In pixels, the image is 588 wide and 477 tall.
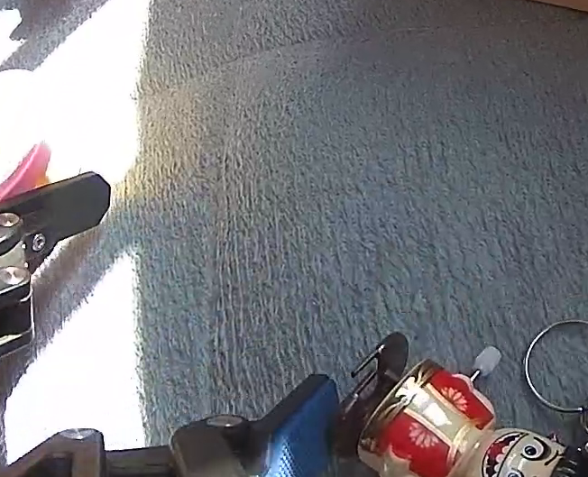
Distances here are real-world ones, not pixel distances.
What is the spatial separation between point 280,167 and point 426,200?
0.156ft

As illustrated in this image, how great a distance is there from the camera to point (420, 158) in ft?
0.634

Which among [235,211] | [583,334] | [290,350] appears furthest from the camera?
[235,211]

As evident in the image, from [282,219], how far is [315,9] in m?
0.081

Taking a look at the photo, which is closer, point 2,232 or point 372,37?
point 2,232

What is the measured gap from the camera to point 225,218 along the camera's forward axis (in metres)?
0.207

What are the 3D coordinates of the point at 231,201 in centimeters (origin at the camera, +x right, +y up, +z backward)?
(-2.0, 1.1, -20.9)

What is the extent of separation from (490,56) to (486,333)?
89 millimetres

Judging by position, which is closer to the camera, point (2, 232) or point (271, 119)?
point (2, 232)

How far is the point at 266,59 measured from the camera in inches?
8.92

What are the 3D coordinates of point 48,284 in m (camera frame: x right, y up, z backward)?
(-0.086, -0.016, -0.222)

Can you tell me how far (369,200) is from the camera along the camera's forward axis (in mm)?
193

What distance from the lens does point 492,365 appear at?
16.4 cm

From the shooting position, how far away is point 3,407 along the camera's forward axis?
0.686 ft

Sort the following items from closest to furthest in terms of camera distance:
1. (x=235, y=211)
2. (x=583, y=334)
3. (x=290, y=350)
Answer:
(x=583, y=334), (x=290, y=350), (x=235, y=211)

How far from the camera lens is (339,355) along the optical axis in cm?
17.8

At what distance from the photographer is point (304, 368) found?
180 mm

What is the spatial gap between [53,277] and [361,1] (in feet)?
0.465

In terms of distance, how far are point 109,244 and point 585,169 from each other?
0.151 m

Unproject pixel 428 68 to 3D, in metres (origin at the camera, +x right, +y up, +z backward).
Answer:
(0.041, 0.054, -0.205)

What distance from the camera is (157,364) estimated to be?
0.643 ft

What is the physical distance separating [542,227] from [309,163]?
0.236 feet

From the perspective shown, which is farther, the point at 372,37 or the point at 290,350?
the point at 372,37
